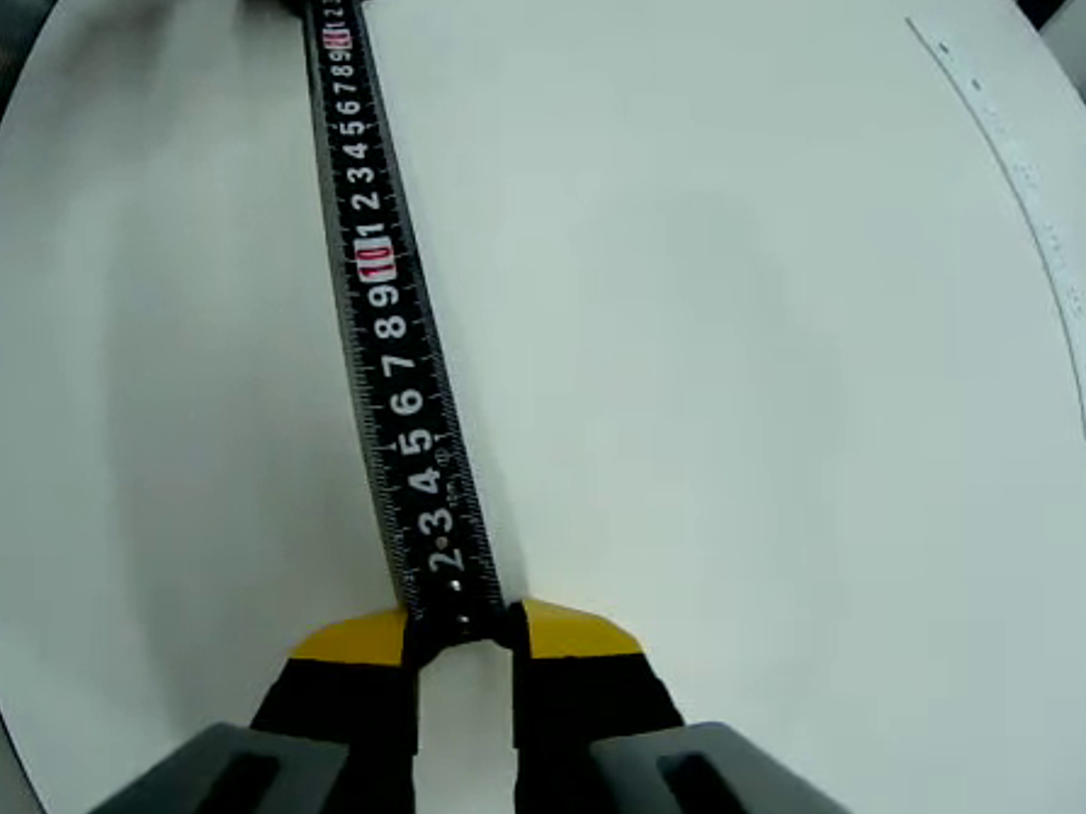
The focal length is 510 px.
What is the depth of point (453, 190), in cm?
15.2
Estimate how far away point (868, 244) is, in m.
0.148
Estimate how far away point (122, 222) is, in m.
0.154
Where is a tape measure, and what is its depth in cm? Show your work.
Position in the image: (404, 407)
Edges: (343, 332), (430, 311)
Size in the image = √((430 - 343)² + (332 - 311)²) = 89 px
Physical size ≈ 2.2 cm
Depth = focal length × physical size / size in the image = 510 × 2.2 / 89 = 12.6 cm
